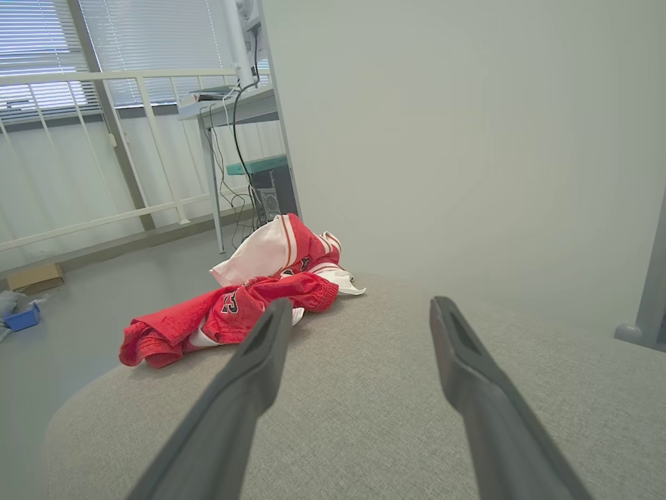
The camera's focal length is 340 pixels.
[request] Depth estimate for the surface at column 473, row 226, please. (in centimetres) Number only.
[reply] 68.5
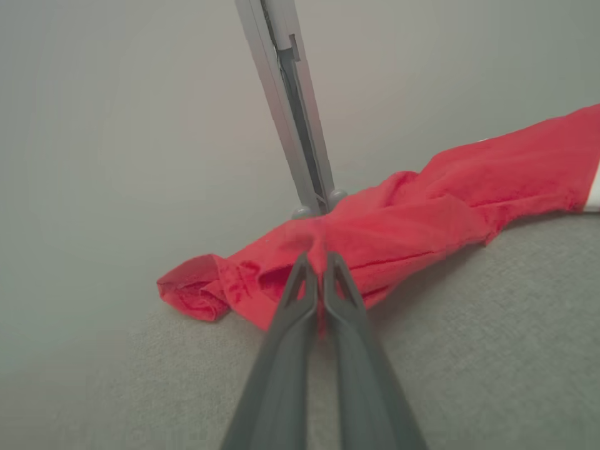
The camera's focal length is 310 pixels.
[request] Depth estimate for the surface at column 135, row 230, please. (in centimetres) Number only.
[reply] 48.4
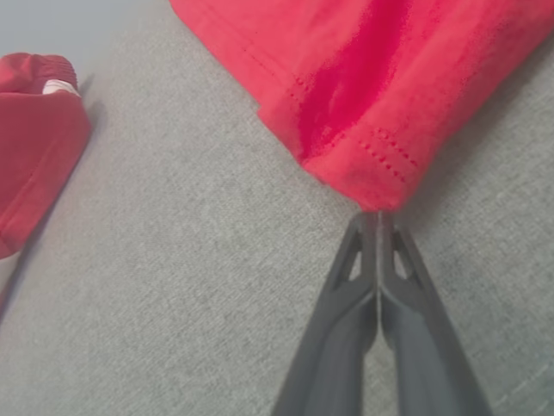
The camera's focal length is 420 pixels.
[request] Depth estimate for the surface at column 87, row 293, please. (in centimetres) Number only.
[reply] 21.7
